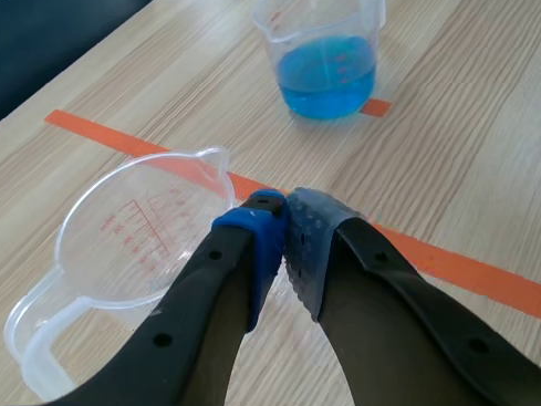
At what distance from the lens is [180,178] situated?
238mm

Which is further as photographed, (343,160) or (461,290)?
(343,160)

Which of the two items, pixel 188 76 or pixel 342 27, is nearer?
pixel 342 27

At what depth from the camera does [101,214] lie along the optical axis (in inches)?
9.21

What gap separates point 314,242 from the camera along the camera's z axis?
0.340 feet

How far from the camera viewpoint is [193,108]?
412 mm

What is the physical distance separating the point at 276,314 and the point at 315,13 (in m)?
0.247

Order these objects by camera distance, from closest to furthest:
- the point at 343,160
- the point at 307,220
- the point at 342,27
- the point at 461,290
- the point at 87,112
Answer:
the point at 307,220
the point at 461,290
the point at 342,27
the point at 343,160
the point at 87,112

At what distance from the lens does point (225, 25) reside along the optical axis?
0.509 metres

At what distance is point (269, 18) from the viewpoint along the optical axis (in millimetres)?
345

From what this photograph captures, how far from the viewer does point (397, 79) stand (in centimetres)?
37.3

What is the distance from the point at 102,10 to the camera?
0.597 metres

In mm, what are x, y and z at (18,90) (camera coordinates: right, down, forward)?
(-337, -151, 562)

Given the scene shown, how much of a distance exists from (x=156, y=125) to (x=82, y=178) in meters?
0.084

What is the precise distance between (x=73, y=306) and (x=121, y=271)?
0.067 meters

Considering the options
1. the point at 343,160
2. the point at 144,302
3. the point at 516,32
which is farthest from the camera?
the point at 516,32

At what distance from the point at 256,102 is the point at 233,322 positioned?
33.0 cm

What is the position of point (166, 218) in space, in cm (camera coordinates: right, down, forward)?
(-6.3, 0.9, 25.9)

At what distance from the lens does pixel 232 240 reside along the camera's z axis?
91mm

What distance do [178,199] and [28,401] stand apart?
0.153 m

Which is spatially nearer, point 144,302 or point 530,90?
point 144,302

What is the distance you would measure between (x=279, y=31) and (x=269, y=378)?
267 millimetres

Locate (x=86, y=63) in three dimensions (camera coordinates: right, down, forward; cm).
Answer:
(-22.7, -17.2, 52.6)
